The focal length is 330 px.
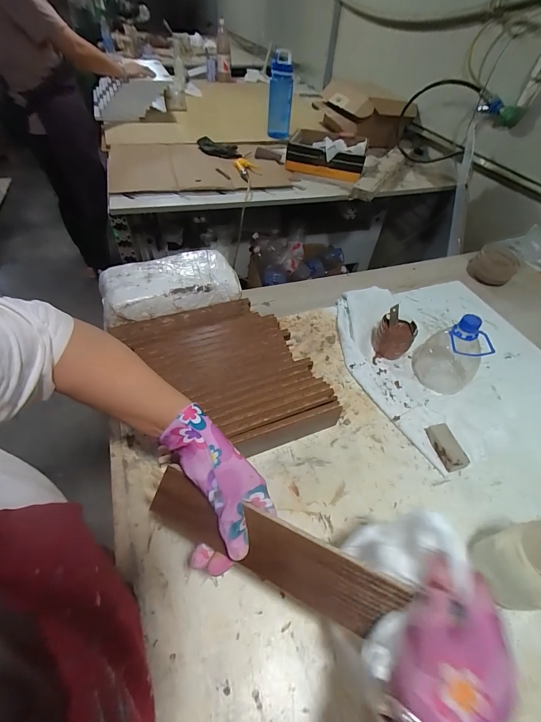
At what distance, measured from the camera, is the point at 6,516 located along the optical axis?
7.60 inches

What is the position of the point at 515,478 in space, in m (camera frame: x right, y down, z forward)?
(0.378, 0.181, 0.502)

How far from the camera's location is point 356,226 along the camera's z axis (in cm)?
171.3

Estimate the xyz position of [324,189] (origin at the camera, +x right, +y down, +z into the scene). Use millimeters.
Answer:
(209, -663, 1262)

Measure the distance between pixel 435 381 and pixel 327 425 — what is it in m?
0.235

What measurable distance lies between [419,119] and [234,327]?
1587mm

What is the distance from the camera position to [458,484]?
1.587 feet

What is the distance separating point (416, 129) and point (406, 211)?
0.364 meters

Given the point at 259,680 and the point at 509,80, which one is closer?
the point at 259,680

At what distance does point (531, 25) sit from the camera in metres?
1.039

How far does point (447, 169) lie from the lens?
4.668 ft

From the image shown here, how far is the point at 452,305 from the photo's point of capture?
770mm

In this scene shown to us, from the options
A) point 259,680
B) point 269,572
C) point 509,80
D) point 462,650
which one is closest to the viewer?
point 462,650

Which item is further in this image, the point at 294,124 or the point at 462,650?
the point at 294,124

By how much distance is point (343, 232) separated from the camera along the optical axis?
1.737 m

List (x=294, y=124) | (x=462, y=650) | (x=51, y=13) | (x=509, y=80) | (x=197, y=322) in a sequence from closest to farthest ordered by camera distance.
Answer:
(x=462, y=650), (x=197, y=322), (x=509, y=80), (x=51, y=13), (x=294, y=124)

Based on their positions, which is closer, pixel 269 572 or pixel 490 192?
pixel 269 572

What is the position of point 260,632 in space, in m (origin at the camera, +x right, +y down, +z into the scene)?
(-0.011, 0.295, 0.354)

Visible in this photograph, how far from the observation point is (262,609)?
36.6 centimetres

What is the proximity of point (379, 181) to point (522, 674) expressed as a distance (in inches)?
54.32

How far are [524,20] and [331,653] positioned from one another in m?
1.733

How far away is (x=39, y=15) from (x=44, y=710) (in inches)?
80.34

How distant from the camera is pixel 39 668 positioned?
0.567 feet
